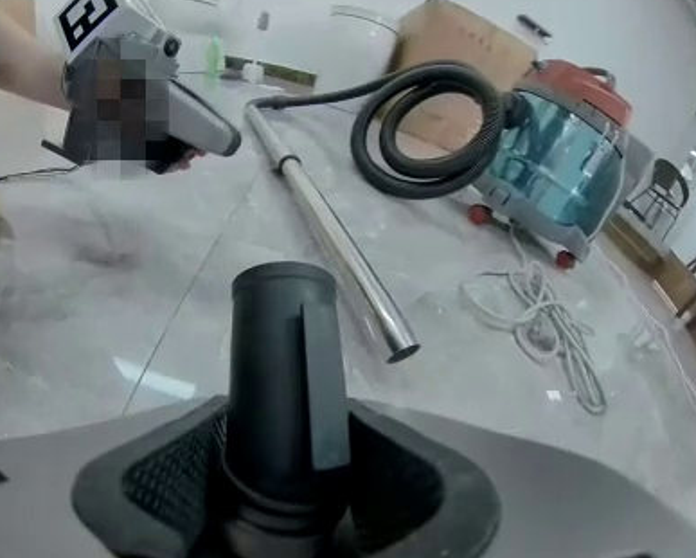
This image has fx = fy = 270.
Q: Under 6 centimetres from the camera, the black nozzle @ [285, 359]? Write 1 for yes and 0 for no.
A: 0
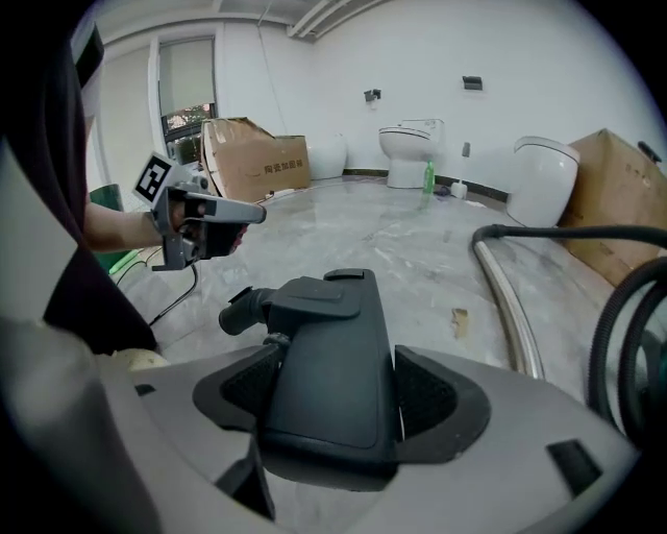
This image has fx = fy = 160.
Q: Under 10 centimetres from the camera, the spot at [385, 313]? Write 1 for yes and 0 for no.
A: 0
